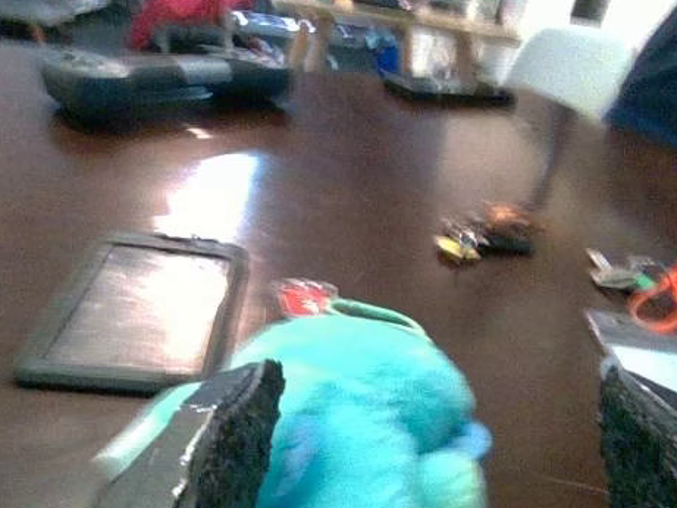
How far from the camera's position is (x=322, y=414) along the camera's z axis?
0.451ft

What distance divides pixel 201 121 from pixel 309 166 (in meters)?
0.113

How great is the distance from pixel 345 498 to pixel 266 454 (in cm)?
2.8

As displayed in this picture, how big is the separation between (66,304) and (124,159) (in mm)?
176

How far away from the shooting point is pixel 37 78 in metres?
0.515

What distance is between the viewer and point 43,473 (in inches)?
6.47

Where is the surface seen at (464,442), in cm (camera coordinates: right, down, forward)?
(3.5, 5.2, 16.0)

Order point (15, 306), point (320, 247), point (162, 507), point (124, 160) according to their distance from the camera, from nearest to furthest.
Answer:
point (162, 507)
point (15, 306)
point (320, 247)
point (124, 160)

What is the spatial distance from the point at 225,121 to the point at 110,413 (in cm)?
34.2

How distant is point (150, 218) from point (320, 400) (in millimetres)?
202

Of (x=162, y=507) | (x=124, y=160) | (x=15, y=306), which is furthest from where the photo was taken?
(x=124, y=160)

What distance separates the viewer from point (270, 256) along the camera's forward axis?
29.4 centimetres

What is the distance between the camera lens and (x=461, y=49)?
1363 millimetres

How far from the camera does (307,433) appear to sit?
132 mm

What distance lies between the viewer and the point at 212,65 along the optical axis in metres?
0.492

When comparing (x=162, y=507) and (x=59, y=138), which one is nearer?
(x=162, y=507)

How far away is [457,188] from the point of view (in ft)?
1.411

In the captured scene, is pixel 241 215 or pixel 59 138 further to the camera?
pixel 59 138

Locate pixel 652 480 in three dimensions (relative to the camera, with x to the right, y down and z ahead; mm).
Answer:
(46, 33, 85)

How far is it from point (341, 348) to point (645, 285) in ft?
0.749

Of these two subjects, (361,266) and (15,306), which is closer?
(15,306)

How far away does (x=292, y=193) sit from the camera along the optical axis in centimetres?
37.7

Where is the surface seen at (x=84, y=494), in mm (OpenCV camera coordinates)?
(-69, 65, 160)
